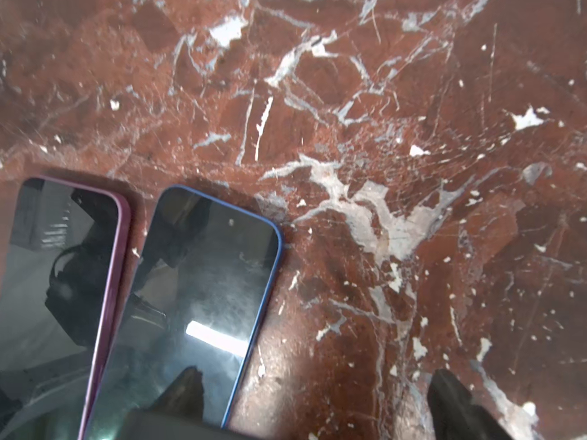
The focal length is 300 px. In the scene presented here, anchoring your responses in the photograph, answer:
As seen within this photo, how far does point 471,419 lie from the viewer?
0.231 ft

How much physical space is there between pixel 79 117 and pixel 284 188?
135 mm

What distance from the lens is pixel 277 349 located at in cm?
15.8

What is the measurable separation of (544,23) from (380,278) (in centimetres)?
13.5

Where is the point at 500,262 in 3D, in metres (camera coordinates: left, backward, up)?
(-0.095, -0.134, -0.018)

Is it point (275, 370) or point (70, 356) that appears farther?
point (70, 356)

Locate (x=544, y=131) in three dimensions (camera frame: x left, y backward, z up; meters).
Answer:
(-0.115, -0.130, 0.038)

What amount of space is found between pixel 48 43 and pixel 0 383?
19.2 centimetres

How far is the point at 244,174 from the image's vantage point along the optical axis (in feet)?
0.539

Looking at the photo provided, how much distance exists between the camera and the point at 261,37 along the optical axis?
163 millimetres

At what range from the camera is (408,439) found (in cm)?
14.1

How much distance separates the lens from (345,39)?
0.153 m

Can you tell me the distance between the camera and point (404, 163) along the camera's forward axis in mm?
144

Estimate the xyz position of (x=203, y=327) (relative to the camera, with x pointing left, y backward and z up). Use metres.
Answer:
(0.044, -0.157, -0.050)

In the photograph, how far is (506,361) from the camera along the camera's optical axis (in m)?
0.132

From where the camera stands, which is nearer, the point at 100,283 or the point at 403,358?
the point at 403,358

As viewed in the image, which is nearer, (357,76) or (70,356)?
(357,76)

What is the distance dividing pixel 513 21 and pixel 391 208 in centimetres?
10.0

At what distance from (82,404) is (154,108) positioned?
15.8 cm

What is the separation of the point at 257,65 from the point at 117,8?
9.7 cm

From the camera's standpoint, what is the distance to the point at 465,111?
0.138m
